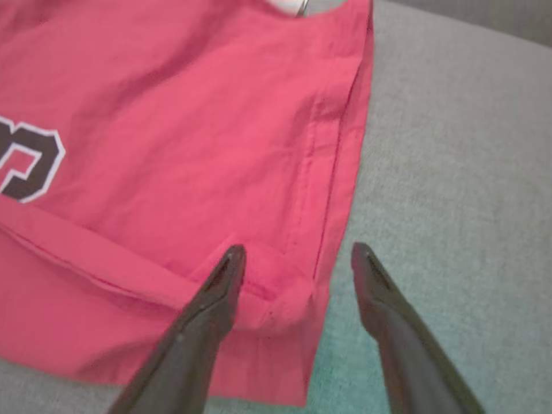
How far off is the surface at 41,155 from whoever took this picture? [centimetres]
Approx. 16 centimetres.
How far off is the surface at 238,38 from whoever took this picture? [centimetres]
Approx. 19 centimetres.
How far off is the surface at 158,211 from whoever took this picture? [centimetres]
Approx. 14 centimetres.
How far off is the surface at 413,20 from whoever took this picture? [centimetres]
Approx. 22 centimetres.
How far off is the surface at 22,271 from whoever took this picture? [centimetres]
Approx. 13 centimetres.
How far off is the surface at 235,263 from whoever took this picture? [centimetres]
Approx. 10 centimetres.
